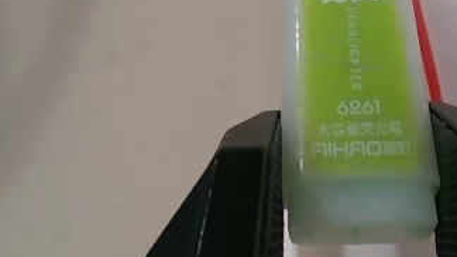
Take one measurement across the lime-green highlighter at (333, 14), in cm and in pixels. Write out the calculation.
Physical size ≈ 2.3 cm
Edge pixels: (287, 16), (412, 11)
Size in the image = sqrt((412 - 287)^2 + (16 - 11)^2) = 125 px
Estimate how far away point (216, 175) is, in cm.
7.4
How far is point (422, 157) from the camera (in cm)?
8.7
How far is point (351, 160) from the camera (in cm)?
8.7
